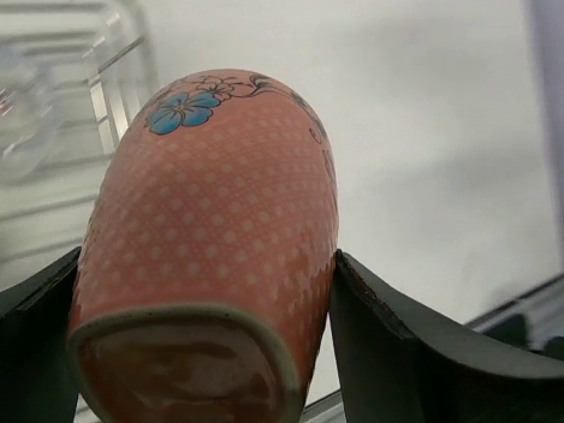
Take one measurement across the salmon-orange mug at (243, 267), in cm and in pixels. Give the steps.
Real size ≈ 6.2 cm
Edge pixels: (85, 241), (330, 282)
Apparent size = √((330 - 85)² + (282 - 241)²) = 248 px
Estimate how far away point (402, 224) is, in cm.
57.0
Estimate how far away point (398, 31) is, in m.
0.575
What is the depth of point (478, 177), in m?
0.642
